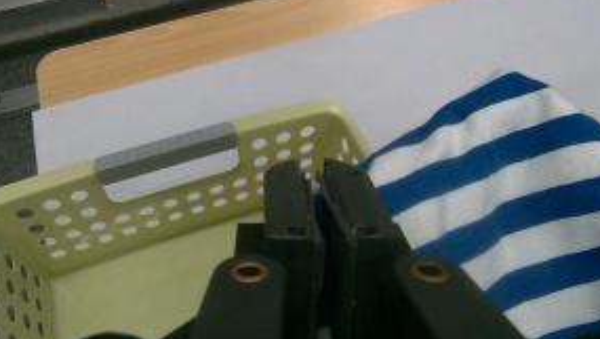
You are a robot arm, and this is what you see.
how far away is point 531,5 from the camera in this shot
(A) 459 millimetres (B) 322 millimetres
A

Between point 11,232 and point 150,182, which is at greater depth?
(A) point 11,232 (B) point 150,182
B

Would you say point 289,148 lies more than 400 millimetres from where the camera is?
(A) No (B) Yes
A

I want to know how far point 20,283 is from the camera.
(A) 240 millimetres (B) 126 millimetres
A

From this vantage point, how far off is point 186,144?
(A) 535 millimetres (B) 249 millimetres (C) 1152 millimetres
B

I'd like the distance from the camera to point 304,262.
(A) 81 millimetres (B) 39 millimetres (C) 19 millimetres
A

